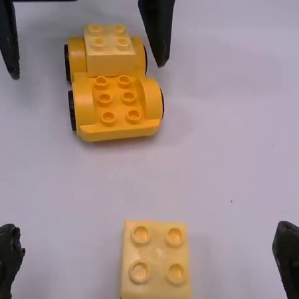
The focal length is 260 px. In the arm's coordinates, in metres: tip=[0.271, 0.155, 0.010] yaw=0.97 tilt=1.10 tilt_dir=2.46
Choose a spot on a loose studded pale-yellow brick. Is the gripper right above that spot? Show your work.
Loose studded pale-yellow brick: pixel (157, 262)
Spot straight below the gripper: (135, 259)
Error right in the picture: about 0.011 m
Error up in the picture: about -0.001 m
Picture right, in the arm's axes = (cos(yaw), sin(yaw)) = (cos(0.97), sin(0.97)) = (0.565, 0.825)
Picture up, in the arm's axes = (-sin(yaw), cos(yaw)) = (-0.825, 0.565)
Move = error right * picture right + error up * picture up = 0.011 * (0.565, 0.825) + (-0.001) * (-0.825, 0.565) = (0.007, 0.009) m
Goal = tip + move = (0.271, 0.155) + (0.007, 0.009) = (0.278, 0.164) m
Length of the move = sqrt(0.007^2 + 0.009^2) = 0.011 m
Lined up (within 0.02 m)? 0.011 < 0.02, so yes
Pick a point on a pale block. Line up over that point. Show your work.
Pale block: pixel (110, 59)
Spot straight below the gripper: (135, 259)
Error right in the picture: about -0.023 m
Error up in the picture: about 0.120 m
Picture right, in the arm's axes = (cos(yaw), sin(yaw)) = (cos(0.97), sin(0.97)) = (0.565, 0.825)
Picture up, in the arm's axes = (-sin(yaw), cos(yaw)) = (-0.825, 0.565)
Move = error right * picture right + error up * picture up = -0.023 * (0.565, 0.825) + 0.120 * (-0.825, 0.565) = (-0.112, 0.049) m
Goal = tip + move = (0.271, 0.155) + (-0.112, 0.049) = (0.159, 0.204) m
Length of the move = sqrt((-0.112)^2 + 0.049^2) = 0.122 m
Lined up to begin with (within 0.02 m)? 0.122 >= 0.02, so no
